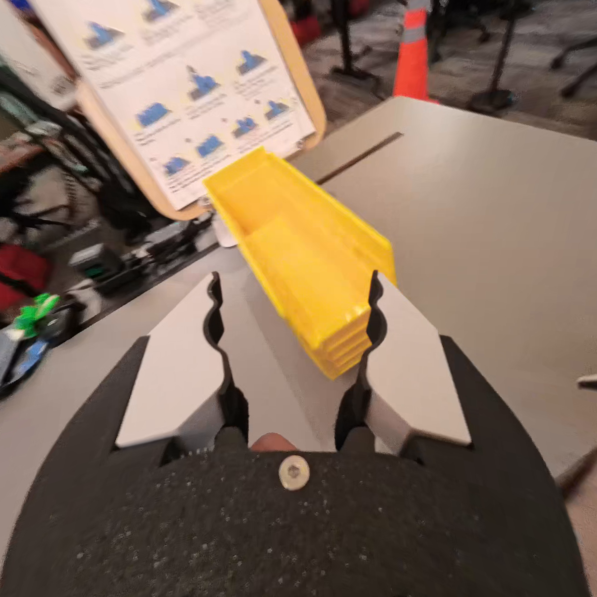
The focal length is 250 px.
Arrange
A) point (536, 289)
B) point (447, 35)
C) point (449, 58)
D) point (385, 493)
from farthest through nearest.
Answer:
1. point (447, 35)
2. point (449, 58)
3. point (536, 289)
4. point (385, 493)

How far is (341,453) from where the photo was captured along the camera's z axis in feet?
0.173

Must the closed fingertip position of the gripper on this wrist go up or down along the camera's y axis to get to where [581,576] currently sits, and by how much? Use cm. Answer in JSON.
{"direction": "down", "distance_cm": 6.0}

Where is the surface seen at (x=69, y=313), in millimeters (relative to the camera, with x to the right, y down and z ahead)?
(-496, 32, 542)

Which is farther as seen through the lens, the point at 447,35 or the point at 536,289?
the point at 447,35

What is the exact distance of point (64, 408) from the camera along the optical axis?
1.447ft

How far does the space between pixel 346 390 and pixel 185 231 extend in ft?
1.649

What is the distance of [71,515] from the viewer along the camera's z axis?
0.047m

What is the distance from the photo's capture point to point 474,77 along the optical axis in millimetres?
1808

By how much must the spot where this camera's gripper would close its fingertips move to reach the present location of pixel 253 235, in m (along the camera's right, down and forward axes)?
(-0.078, -0.095, 0.282)

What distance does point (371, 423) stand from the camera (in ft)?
0.240

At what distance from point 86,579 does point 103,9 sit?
580 millimetres

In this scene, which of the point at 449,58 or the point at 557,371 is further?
the point at 449,58

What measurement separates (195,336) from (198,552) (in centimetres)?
5.9

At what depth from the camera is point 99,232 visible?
2.168 metres

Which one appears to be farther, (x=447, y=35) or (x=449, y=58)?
(x=447, y=35)

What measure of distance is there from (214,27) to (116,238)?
7.036ft

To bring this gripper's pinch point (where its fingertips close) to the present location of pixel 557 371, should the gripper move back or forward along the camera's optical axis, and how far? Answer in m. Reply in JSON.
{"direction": "forward", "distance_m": 0.121}

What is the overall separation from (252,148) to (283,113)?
82 millimetres

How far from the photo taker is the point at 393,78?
7.150 feet

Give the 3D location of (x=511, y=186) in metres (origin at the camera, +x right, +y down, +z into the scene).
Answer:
(0.361, -0.190, 0.424)

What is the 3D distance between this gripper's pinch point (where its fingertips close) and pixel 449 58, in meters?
3.016

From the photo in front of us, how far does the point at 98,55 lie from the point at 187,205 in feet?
0.711

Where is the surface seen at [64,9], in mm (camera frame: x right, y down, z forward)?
(-307, -380, 329)

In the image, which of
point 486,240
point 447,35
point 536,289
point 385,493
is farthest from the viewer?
point 447,35

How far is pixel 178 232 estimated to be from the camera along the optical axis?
23.88 inches

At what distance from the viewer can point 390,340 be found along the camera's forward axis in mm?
88
